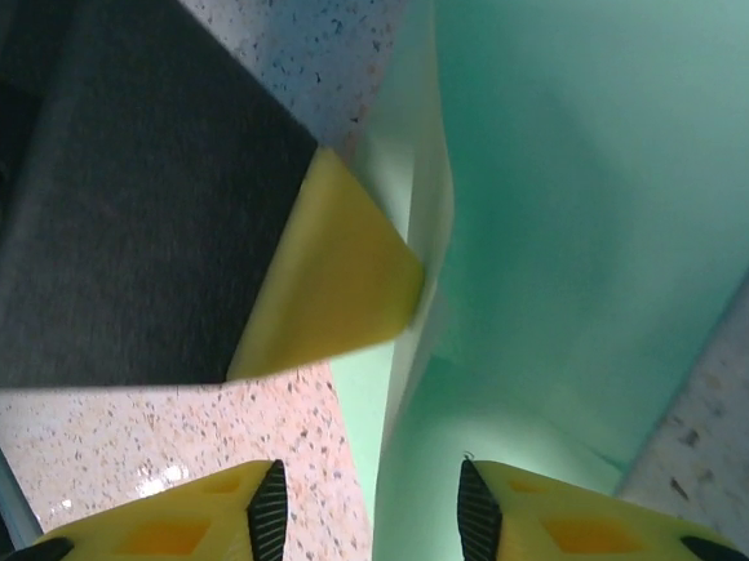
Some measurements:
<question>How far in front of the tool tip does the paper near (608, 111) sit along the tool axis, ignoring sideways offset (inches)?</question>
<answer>1.6 in</answer>
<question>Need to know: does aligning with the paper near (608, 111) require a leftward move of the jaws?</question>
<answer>no</answer>
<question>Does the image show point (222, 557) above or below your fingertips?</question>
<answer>below</answer>
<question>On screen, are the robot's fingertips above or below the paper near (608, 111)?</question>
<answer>below</answer>
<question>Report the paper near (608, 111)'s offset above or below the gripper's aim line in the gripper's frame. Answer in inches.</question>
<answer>up: 2.4 in</answer>
